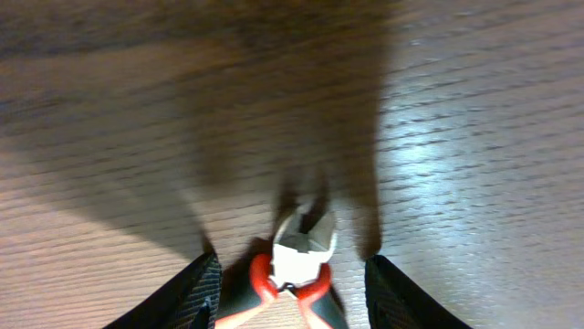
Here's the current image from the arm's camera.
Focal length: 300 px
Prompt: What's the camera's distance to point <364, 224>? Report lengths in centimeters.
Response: Measured from the camera, point <364, 224> is 8.6 cm away.

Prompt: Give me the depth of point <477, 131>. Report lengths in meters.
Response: In this image, the depth of point <477, 131> is roughly 0.066 m.

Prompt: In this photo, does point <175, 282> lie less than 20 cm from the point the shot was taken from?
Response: yes

